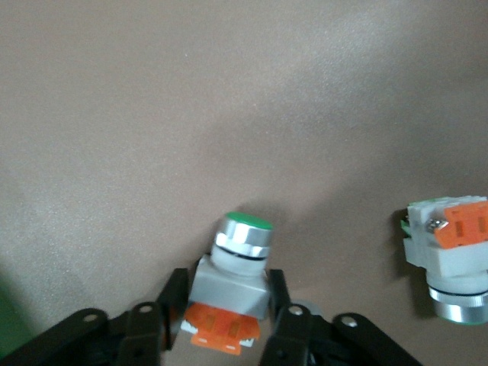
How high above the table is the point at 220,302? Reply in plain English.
Its height is 1.1 inches.

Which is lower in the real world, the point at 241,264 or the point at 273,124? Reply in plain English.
It's the point at 273,124.

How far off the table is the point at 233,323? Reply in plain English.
It's 1.2 inches up.

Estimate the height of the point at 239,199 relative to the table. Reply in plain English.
It's 0.0 inches up.

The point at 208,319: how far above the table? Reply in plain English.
Its height is 1.2 inches.

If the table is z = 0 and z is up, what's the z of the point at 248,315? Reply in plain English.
It's 1.1 inches up.

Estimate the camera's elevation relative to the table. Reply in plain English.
It's 6.4 inches up.

